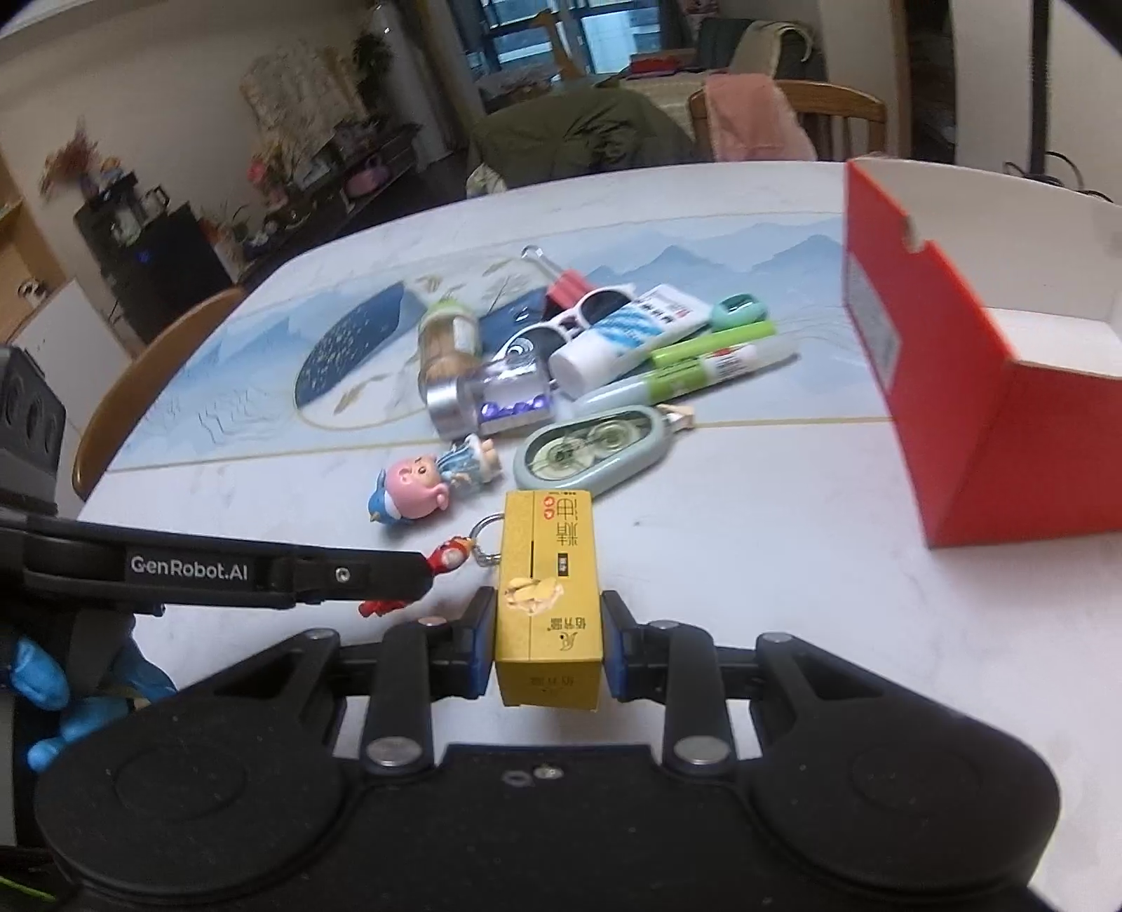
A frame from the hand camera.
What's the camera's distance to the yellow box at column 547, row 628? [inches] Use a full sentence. Measured from the camera, the yellow box at column 547, row 628 is 5.1 inches away.
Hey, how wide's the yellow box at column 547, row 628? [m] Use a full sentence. The real-world width of the yellow box at column 547, row 628 is close to 0.027 meters.
